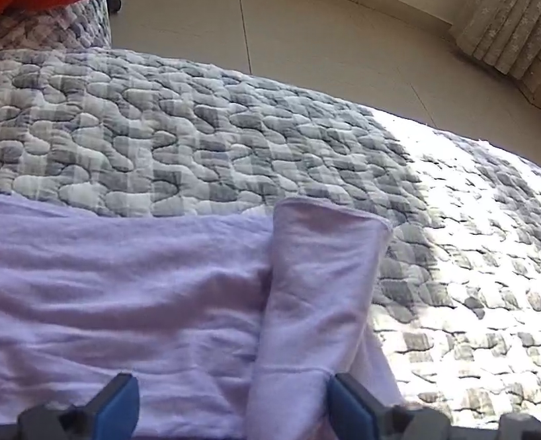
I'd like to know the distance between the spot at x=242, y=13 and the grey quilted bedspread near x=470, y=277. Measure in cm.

146.4 cm.

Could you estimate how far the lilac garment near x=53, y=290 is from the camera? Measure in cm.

17.9 cm.

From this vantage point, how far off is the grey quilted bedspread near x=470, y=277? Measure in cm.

29.8 cm.

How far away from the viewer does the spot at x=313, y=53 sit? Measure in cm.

151.6 cm.

